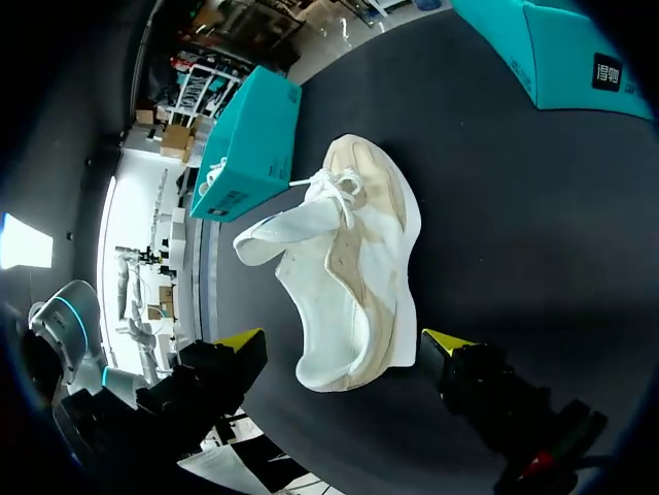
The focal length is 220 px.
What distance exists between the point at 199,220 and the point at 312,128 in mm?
1107

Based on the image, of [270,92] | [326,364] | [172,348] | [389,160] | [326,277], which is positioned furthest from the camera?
[172,348]

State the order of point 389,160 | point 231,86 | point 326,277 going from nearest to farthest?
point 326,277, point 389,160, point 231,86

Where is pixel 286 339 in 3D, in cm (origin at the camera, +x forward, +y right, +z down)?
(37.4, -10.7, 16.1)

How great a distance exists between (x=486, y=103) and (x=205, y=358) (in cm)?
32.8

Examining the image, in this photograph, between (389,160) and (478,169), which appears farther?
(389,160)

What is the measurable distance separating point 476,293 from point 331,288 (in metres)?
0.142

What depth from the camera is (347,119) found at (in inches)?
12.30

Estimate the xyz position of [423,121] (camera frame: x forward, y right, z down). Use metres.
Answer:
(0.224, 0.101, -0.168)

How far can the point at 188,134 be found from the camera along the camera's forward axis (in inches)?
71.83

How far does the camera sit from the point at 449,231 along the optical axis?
0.203 metres

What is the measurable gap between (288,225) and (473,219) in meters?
0.173

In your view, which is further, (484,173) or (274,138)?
(274,138)

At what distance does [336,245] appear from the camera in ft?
0.525

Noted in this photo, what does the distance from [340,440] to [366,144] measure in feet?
1.464

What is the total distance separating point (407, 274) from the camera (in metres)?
0.218

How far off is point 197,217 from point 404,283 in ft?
2.038

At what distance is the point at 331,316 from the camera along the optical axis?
19.9 centimetres

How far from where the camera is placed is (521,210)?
15.2 centimetres

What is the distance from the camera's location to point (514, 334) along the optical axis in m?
0.147

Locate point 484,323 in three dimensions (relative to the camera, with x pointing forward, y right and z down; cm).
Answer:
(17.0, 13.6, 6.7)

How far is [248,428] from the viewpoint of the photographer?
2311 mm

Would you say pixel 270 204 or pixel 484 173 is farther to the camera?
pixel 270 204
